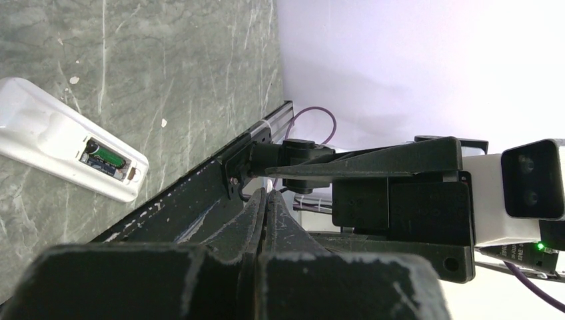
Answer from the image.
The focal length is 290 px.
What is the distance between the point at 84,214 and the point at 511,117, measured point to point (inches)? 31.3 inches
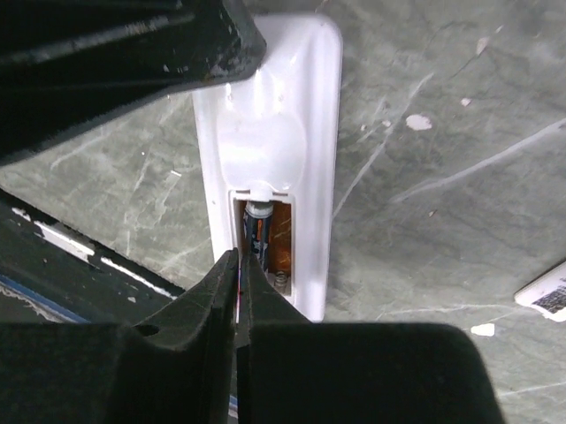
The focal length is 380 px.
What is the distance between the point at 526,224 and the point at 391,153, measured point to point (inches)? 2.3 inches
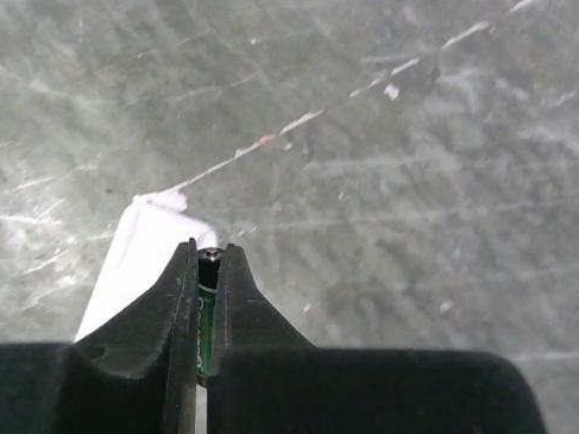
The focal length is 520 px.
What is the distance between the point at 294,332 and the point at 140,188, measured point to point (inches)? 7.5 inches
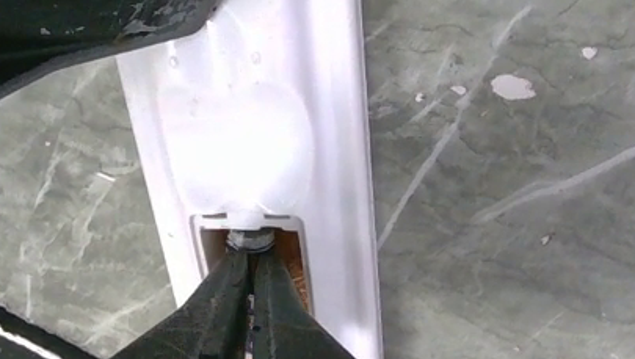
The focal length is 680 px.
What is the distance between the point at 453,71 and the point at 573,47, measured point to point (inches)? 0.9 inches
